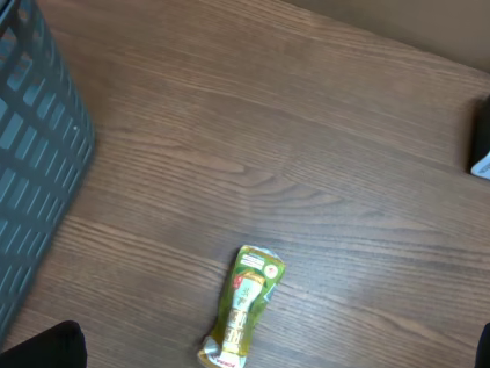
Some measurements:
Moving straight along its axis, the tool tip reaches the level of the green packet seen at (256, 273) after 25.7 centimetres.
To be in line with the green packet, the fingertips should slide 1.9 centimetres left.
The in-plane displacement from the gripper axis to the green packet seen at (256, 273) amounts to 1.9 centimetres left and 16.3 centimetres down.
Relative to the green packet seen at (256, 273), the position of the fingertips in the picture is lower.
